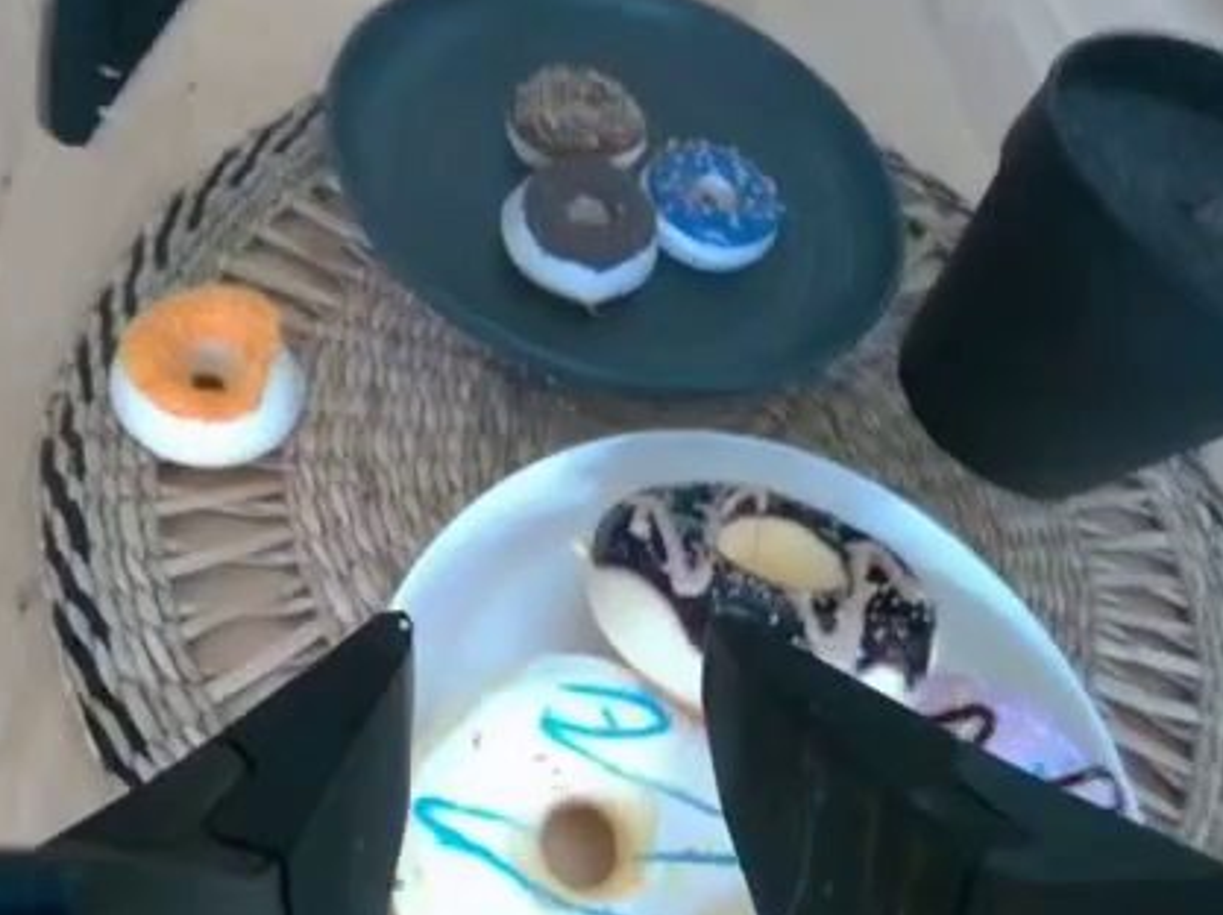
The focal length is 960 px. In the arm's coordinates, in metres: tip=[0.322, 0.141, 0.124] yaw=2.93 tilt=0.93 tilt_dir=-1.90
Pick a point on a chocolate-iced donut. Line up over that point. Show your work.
Chocolate-iced donut: at (576, 118)
Where the gripper would land: (457, 858)
Error right in the picture ~ 0.036 m
Error up in the picture ~ 0.240 m
Picture right, in the arm's axes = (cos(yaw), sin(yaw)) = (cos(2.93), sin(2.93)) = (-0.978, 0.210)
Picture up, in the arm's axes = (-sin(yaw), cos(yaw)) = (-0.210, -0.978)
Move = error right * picture right + error up * picture up = 0.036 * (-0.978, 0.210) + 0.240 * (-0.210, -0.978) = (-0.086, -0.227) m
Goal = tip + move = (0.322, 0.141) + (-0.086, -0.227) = (0.236, -0.086) m
Length of the move = sqrt((-0.086)**2 + (-0.227)**2) = 0.243 m
Lined up before the move (within 0.02 m)? 0.243 >= 0.02, so no
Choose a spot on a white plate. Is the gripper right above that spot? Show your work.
White plate: at (491, 593)
Where the gripper would land: (457, 858)
Error right in the picture ~ 0.011 m
Error up in the picture ~ 0.070 m
Picture right, in the arm's axes = (cos(yaw), sin(yaw)) = (cos(2.93), sin(2.93)) = (-0.978, 0.210)
Picture up, in the arm's axes = (-sin(yaw), cos(yaw)) = (-0.210, -0.978)
Move = error right * picture right + error up * picture up = 0.011 * (-0.978, 0.210) + 0.070 * (-0.210, -0.978) = (-0.025, -0.066) m
Goal = tip + move = (0.322, 0.141) + (-0.025, -0.066) = (0.297, 0.075) m
Length of the move = sqrt((-0.025)**2 + (-0.066)**2) = 0.071 m
Lined up (within 0.02 m)? 0.071 >= 0.02, so no
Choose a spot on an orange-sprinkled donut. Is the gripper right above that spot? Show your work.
Orange-sprinkled donut: at (203, 373)
Where the gripper would land: (457, 858)
Error right in the picture ~ -0.068 m
Error up in the picture ~ 0.121 m
Picture right, in the arm's axes = (cos(yaw), sin(yaw)) = (cos(2.93), sin(2.93)) = (-0.978, 0.210)
Picture up, in the arm's axes = (-sin(yaw), cos(yaw)) = (-0.210, -0.978)
Move = error right * picture right + error up * picture up = -0.068 * (-0.978, 0.210) + 0.121 * (-0.210, -0.978) = (0.041, -0.133) m
Goal = tip + move = (0.322, 0.141) + (0.041, -0.133) = (0.363, 0.008) m
Length of the move = sqrt(0.041**2 + (-0.133)**2) = 0.139 m
Lined up (within 0.02 m)? 0.139 >= 0.02, so no
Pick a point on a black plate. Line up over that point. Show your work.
Black plate: at (720, 335)
Where the gripper would land: (457, 858)
Error right in the picture ~ 0.084 m
Error up in the picture ~ 0.166 m
Picture right, in the arm's axes = (cos(yaw), sin(yaw)) = (cos(2.93), sin(2.93)) = (-0.978, 0.210)
Picture up, in the arm's axes = (-sin(yaw), cos(yaw)) = (-0.210, -0.978)
Move = error right * picture right + error up * picture up = 0.084 * (-0.978, 0.210) + 0.166 * (-0.210, -0.978) = (-0.117, -0.145) m
Goal = tip + move = (0.322, 0.141) + (-0.117, -0.145) = (0.205, -0.004) m
Length of the move = sqrt((-0.117)**2 + (-0.145)**2) = 0.186 m
Lined up before the move (within 0.02 m)? 0.186 >= 0.02, so no
